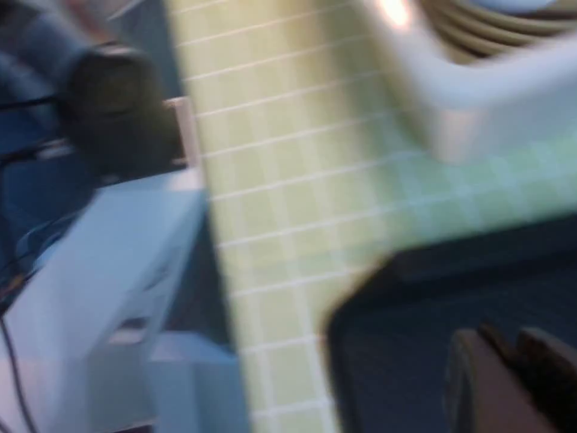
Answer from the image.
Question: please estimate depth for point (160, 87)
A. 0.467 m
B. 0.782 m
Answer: A

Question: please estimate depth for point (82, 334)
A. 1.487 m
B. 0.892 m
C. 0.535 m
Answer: C

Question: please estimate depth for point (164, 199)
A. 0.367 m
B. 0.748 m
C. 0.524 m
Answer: C

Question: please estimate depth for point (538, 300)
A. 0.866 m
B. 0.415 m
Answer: B

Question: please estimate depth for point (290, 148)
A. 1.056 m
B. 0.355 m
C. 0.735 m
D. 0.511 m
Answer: D

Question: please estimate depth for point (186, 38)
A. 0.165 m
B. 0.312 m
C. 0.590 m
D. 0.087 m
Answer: C

